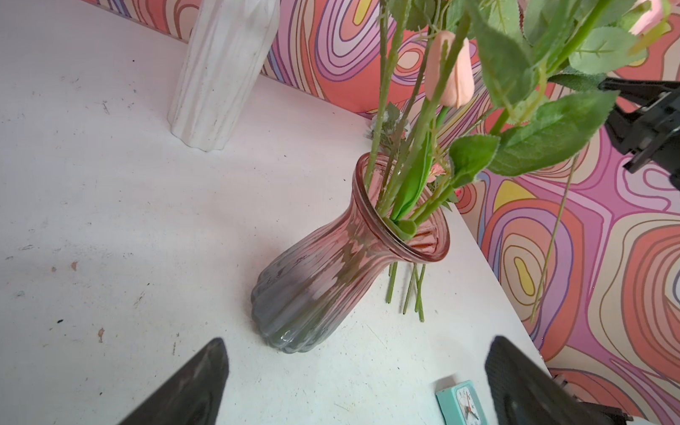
Could you figure out which of the spot at (613, 47) and the spot at (87, 175) is farther away?
A. the spot at (613, 47)
B. the spot at (87, 175)
B
Depth estimate for the spot at (464, 239), please.
A. 28.9 inches
B. 50.5 inches
C. 16.6 inches
A
Is the spot at (489, 404) less than 30 inches from the camera?
A. No
B. Yes
B
